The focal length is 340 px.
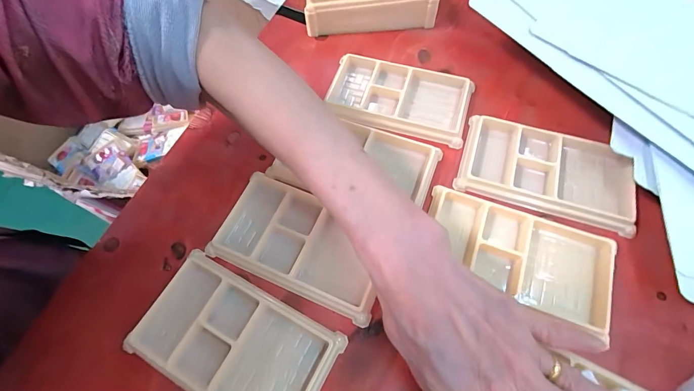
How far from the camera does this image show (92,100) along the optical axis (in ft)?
0.69

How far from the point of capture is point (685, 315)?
0.764 feet

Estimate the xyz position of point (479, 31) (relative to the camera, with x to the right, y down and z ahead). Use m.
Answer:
(0.147, -0.181, 0.372)

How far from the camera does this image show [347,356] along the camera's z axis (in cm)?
23.2

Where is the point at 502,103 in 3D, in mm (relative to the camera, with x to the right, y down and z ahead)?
(153, -91, 331)

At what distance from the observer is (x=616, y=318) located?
0.762ft

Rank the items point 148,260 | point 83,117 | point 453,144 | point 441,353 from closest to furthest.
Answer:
point 441,353 < point 83,117 < point 148,260 < point 453,144

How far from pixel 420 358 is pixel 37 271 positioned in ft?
1.24

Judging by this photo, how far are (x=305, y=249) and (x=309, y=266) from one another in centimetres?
1.3

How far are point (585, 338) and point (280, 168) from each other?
245 millimetres

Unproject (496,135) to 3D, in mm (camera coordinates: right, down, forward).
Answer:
(135, -54, 304)

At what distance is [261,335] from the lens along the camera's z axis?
23.6 cm

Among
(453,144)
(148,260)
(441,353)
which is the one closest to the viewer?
(441,353)

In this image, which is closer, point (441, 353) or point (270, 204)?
point (441, 353)

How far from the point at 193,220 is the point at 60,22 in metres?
0.16

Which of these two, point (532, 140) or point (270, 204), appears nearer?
point (270, 204)

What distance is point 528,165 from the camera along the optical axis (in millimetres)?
286

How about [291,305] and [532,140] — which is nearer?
[291,305]

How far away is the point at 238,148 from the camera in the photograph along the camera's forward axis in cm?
31.2

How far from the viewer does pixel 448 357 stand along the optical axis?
0.18 meters

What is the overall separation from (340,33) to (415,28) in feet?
0.28

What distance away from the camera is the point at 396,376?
22.6 cm

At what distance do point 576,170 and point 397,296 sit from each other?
22.1cm
